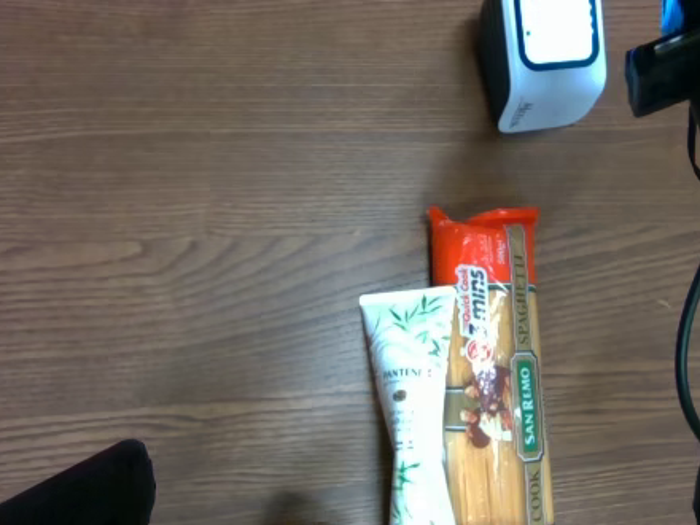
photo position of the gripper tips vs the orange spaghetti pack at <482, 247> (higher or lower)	lower
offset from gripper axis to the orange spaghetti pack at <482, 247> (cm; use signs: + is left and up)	(-5.2, -7.6)
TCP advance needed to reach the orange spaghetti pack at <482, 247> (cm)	30.3
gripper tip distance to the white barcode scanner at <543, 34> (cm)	40.9
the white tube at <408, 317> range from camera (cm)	38.7
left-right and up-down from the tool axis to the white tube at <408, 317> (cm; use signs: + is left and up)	(0.5, -11.8)
